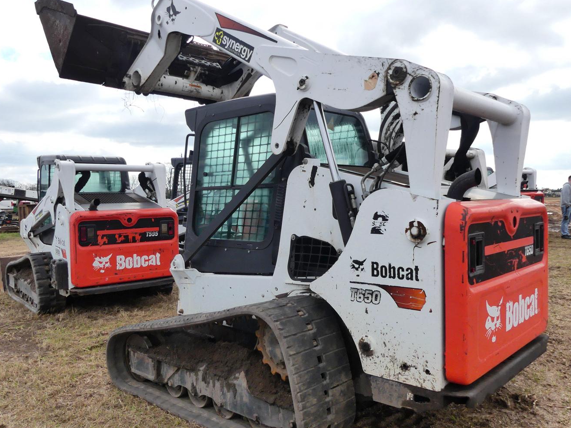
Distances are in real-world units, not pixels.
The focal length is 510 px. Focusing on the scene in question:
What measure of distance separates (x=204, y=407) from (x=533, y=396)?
2358 mm

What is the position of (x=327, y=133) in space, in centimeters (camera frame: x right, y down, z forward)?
(26, -50, 317)

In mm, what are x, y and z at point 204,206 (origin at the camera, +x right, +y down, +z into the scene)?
(-671, -64, 4211)

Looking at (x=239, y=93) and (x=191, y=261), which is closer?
(x=191, y=261)

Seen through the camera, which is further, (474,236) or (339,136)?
(339,136)

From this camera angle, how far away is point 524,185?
12.4 m

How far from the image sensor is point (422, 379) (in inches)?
103

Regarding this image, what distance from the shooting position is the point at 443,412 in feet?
11.4

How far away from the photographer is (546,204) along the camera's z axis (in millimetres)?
38726

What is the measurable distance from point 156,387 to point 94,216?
11.1 feet

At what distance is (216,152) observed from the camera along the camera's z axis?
412 cm

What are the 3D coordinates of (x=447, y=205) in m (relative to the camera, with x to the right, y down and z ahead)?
(0.81, -0.04, 2.57)

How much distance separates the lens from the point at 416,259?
258 centimetres

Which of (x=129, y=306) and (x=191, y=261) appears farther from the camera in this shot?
(x=129, y=306)

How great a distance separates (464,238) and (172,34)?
3.23 metres

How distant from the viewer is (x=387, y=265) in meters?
2.69

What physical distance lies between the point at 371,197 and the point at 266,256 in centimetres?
113

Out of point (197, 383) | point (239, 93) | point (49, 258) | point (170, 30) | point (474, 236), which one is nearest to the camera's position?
point (474, 236)

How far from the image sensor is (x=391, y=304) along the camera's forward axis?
2683 millimetres

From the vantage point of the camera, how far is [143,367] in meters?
4.09

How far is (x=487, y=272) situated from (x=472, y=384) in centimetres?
59

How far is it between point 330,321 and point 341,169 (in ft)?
3.26

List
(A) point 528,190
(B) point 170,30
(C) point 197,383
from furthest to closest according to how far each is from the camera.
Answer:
(A) point 528,190 > (B) point 170,30 > (C) point 197,383
